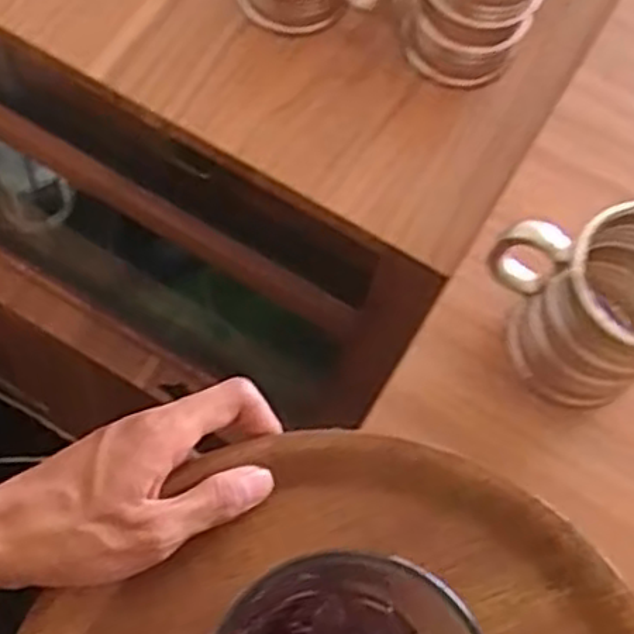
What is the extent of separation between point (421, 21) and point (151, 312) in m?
0.53

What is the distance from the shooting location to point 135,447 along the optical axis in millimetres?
345

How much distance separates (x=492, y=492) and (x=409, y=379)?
95mm

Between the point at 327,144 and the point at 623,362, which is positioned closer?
the point at 623,362

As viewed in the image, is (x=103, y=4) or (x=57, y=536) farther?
(x=103, y=4)

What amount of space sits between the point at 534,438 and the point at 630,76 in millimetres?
245

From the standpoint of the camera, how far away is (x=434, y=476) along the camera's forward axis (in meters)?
0.40

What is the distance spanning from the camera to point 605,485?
1.534 ft

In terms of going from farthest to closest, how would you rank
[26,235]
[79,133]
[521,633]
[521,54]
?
1. [26,235]
2. [79,133]
3. [521,54]
4. [521,633]

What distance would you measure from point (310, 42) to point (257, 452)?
32.1cm

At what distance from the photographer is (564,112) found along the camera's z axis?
555mm

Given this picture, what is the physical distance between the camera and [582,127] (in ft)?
1.82

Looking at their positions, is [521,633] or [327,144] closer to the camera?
[521,633]

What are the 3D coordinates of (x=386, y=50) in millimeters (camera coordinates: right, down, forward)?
(43, -172, 602)

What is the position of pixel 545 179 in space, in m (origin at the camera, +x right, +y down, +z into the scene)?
(0.132, -0.078, 0.537)

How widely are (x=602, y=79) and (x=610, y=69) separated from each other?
11 mm

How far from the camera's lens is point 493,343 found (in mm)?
491

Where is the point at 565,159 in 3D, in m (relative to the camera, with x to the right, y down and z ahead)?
(0.145, -0.090, 0.545)

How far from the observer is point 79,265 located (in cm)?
101.1

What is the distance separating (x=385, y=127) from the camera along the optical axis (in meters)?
0.58

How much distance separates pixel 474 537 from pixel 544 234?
153 millimetres

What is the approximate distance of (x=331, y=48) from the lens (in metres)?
0.60

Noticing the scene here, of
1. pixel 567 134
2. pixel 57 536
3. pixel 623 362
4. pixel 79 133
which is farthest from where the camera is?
pixel 79 133
